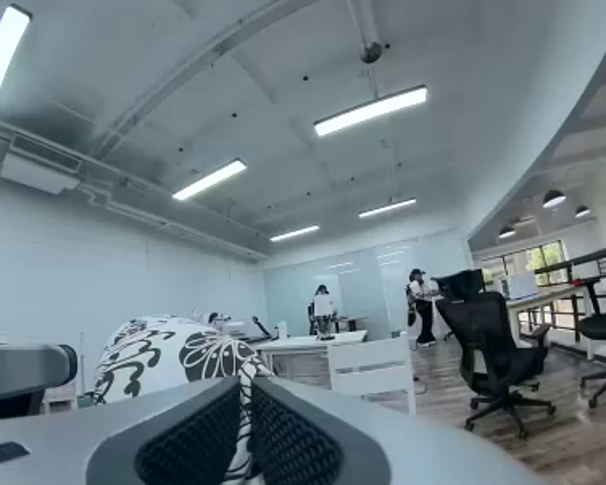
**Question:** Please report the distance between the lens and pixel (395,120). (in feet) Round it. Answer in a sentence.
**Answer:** Pixel (395,120) sits about 13 ft away.

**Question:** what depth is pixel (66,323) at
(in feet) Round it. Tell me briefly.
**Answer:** Around 7 ft.

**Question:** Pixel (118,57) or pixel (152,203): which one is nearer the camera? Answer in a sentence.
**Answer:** Pixel (118,57) is closest.

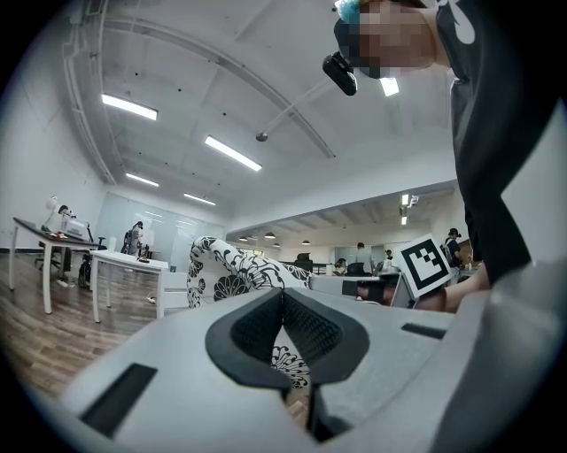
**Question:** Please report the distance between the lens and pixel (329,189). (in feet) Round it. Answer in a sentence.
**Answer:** Pixel (329,189) sits about 9 ft away.

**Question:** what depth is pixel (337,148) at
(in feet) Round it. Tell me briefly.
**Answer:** Around 9 ft.

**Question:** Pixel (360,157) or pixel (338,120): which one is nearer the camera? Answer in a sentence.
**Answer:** Pixel (338,120) is closest.

